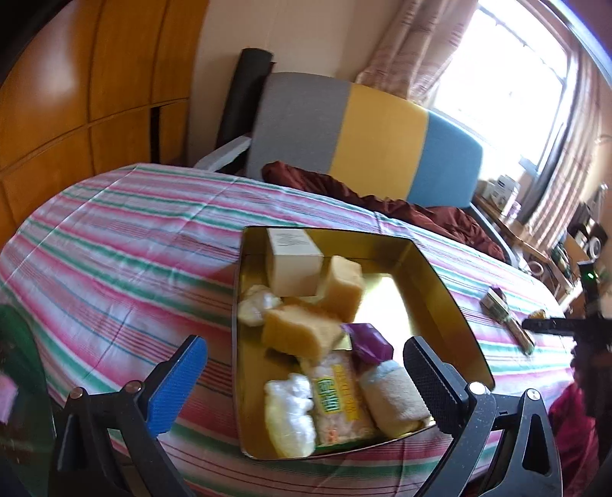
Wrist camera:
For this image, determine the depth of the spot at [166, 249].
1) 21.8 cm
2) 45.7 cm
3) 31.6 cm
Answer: 3
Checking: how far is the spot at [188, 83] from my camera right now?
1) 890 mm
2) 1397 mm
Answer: 1
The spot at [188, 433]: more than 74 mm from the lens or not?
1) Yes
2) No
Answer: 1
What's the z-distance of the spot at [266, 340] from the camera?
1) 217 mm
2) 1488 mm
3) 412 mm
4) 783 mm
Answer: 1
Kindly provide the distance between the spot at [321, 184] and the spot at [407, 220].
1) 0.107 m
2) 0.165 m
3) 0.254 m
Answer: 3
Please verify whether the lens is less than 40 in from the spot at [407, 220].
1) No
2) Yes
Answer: 2
